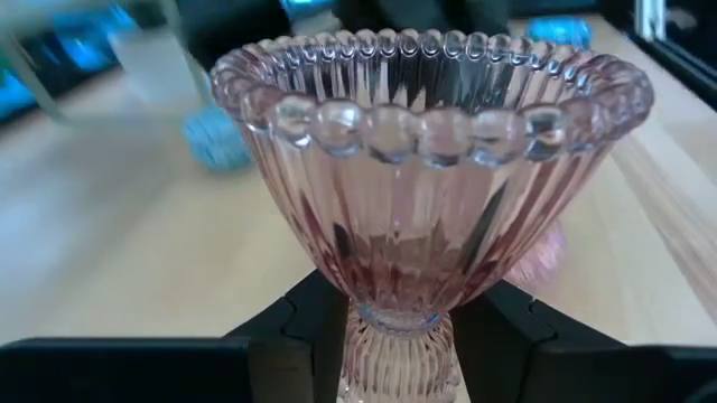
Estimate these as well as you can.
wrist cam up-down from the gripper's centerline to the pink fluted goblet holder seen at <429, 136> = Up: 4.7 cm
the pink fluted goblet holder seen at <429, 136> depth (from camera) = 4.9 cm
